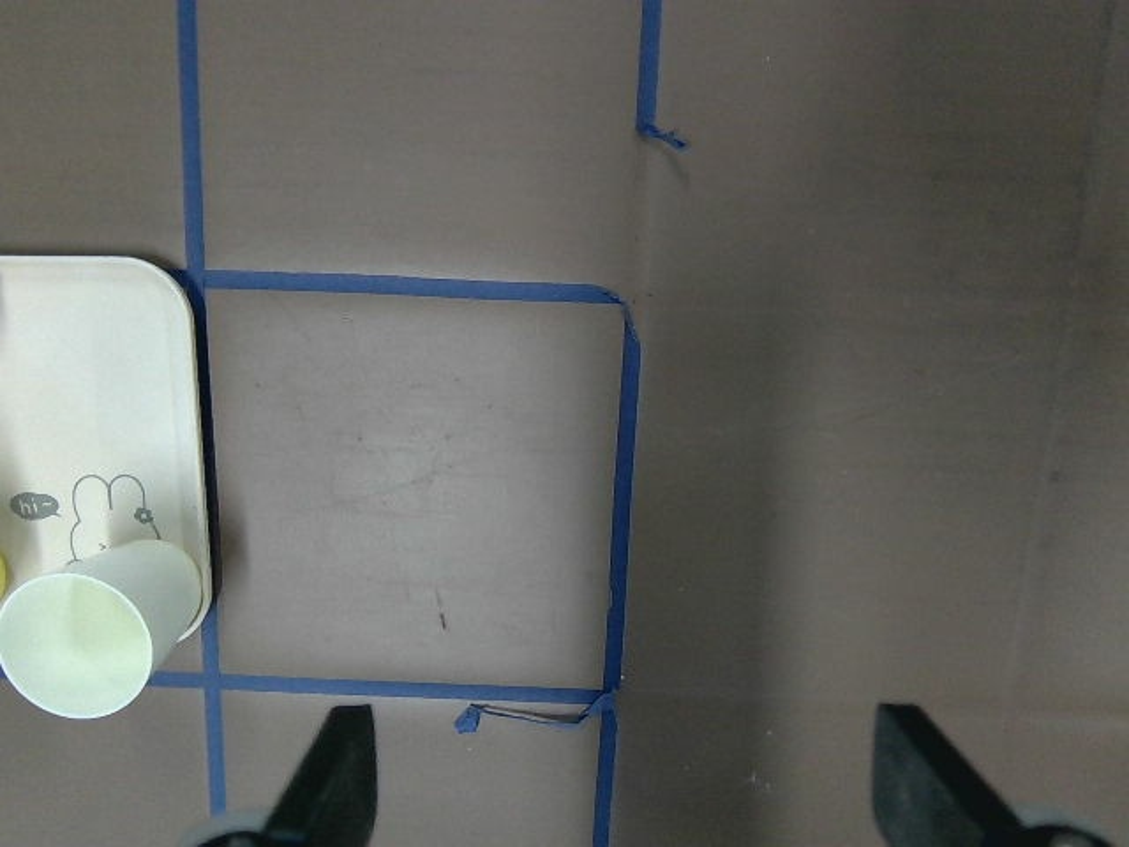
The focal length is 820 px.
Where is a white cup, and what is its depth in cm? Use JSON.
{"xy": [89, 630], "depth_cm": 45.1}
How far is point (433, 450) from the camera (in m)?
0.463
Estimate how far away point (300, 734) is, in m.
0.498
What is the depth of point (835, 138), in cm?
43.0
